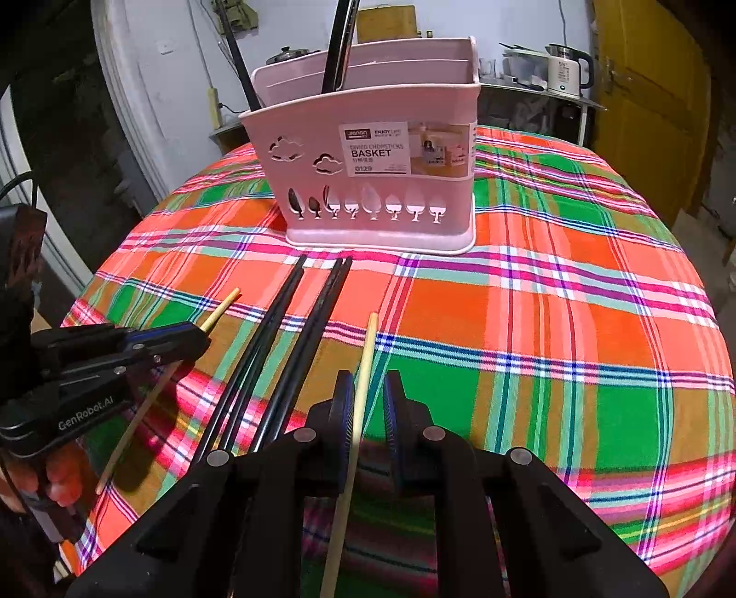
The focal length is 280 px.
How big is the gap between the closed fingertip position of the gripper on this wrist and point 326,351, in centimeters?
3.1

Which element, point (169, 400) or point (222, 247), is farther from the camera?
point (222, 247)

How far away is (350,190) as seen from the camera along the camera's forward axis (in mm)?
167

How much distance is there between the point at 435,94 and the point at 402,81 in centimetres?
5.1

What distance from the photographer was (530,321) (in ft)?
0.43

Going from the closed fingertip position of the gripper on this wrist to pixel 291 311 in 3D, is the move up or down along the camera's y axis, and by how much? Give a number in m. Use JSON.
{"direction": "up", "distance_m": 0.035}

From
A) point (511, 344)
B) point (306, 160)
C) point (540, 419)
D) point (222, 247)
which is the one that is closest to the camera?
point (540, 419)

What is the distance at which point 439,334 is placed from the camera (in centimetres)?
14.1

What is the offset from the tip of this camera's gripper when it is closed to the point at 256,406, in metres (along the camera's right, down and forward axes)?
(-0.057, 0.014, 0.001)

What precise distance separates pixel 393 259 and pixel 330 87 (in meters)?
0.11

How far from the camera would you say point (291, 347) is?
15.1cm

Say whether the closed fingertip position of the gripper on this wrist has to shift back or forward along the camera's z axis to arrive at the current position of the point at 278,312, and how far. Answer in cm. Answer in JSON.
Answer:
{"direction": "forward", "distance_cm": 3.9}

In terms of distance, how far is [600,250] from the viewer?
15.4 centimetres

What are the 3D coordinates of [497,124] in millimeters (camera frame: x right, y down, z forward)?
(669, -938, 1103)

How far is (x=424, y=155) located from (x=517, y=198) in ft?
0.40

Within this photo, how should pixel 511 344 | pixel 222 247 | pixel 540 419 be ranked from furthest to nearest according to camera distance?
pixel 222 247, pixel 511 344, pixel 540 419

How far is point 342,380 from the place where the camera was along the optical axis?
10.9cm

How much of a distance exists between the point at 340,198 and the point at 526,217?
14.3cm

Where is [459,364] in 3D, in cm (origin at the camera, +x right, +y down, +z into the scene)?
(4.5, 2.7, 12.9)

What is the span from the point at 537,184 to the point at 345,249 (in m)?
0.20

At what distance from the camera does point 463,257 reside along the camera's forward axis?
17.2cm

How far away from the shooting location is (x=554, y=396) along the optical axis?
10.6cm

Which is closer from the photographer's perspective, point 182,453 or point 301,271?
point 182,453

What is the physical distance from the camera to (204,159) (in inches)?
43.39

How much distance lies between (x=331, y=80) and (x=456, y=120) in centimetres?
6.8

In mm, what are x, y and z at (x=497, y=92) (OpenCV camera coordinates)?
(649, -1063, 975)
